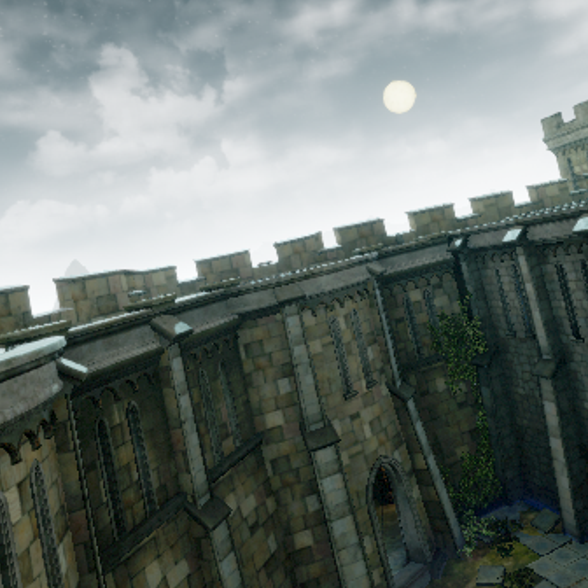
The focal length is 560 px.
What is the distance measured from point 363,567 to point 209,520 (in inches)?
222

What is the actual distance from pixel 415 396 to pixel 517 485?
5051 millimetres

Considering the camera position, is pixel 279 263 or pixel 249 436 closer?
pixel 249 436

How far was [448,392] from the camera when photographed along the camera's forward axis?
22.4 metres

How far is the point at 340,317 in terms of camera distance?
18712 mm

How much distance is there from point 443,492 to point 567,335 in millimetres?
6879

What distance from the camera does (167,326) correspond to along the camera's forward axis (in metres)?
14.3

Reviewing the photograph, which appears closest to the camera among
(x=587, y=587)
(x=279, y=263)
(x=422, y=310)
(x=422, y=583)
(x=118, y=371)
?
(x=118, y=371)

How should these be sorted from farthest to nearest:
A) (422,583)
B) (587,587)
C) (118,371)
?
1. (422,583)
2. (587,587)
3. (118,371)

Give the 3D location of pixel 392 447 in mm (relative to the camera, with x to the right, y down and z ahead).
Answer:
(3348, 4922, 19588)

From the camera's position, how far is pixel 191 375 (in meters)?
15.7

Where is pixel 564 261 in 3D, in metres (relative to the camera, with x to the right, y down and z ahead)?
(8.70, -1.11, 17.63)

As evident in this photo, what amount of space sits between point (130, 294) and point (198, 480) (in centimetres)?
691

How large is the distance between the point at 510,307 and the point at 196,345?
1179cm

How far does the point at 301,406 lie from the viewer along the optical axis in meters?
17.7

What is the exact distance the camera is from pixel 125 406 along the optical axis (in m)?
13.5

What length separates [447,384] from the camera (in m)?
22.3

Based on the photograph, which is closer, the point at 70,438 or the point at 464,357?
the point at 70,438

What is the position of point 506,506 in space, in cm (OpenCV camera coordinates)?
(800, 772, 2211)

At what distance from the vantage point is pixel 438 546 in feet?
66.7

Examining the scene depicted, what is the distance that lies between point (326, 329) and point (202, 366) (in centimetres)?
431

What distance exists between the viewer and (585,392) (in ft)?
60.1

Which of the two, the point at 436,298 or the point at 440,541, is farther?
the point at 436,298
